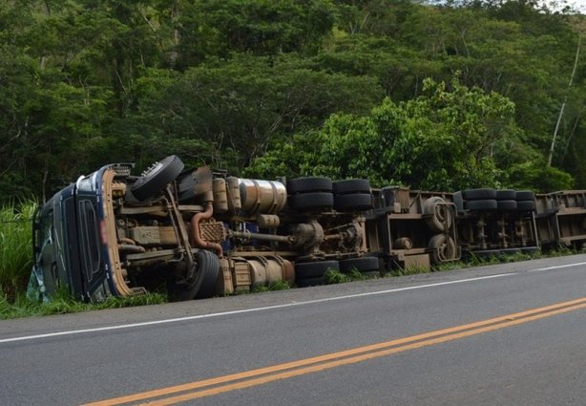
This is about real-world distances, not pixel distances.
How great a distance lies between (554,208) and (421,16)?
101 ft

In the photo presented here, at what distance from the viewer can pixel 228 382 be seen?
5379 millimetres

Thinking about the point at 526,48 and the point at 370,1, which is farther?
the point at 370,1

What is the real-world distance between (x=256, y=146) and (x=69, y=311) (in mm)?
22898

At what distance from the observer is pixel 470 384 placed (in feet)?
17.6

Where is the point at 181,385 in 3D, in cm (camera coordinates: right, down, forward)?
(-80, 131, 529)

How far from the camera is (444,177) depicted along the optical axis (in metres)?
21.5

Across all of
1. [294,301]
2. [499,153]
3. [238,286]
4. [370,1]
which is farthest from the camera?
[370,1]

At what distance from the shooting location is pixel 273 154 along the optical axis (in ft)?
82.1

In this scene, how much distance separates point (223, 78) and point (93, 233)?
21.3 meters

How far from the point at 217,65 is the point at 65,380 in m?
29.9

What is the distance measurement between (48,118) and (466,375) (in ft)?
91.9

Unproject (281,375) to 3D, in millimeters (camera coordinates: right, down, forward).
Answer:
(-90, 1308, 5566)

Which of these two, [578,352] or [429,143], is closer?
[578,352]

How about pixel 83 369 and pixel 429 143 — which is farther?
pixel 429 143

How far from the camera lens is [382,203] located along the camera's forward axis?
16.0m

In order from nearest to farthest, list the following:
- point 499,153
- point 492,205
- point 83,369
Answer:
point 83,369
point 492,205
point 499,153

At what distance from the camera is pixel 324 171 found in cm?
2172

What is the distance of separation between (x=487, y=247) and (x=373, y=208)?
15.4 feet

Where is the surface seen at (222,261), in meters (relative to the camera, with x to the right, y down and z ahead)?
(-1.15, 0.96, 12.06)

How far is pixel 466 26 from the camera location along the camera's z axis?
47031mm

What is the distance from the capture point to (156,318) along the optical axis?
882cm

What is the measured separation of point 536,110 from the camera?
46281mm
